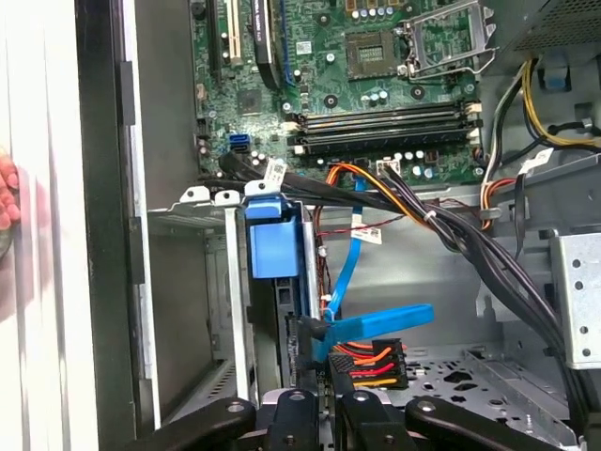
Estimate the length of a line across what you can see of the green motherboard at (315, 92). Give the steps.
Real span ≈ 24.3 cm
Endpoints: (196, 92), (477, 92)
Span in the image = 477 - 196 = 281 px
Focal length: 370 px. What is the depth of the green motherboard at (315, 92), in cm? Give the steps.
Distance = focal length · real span / span in the image = 370 · 24.3 / 281 = 32.0 cm
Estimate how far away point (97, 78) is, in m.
0.175
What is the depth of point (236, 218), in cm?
18.8
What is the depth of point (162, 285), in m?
0.234
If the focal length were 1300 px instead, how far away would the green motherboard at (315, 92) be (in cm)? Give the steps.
Distance = focal length · real span / span in the image = 1300 · 24.3 / 281 = 112.4 cm
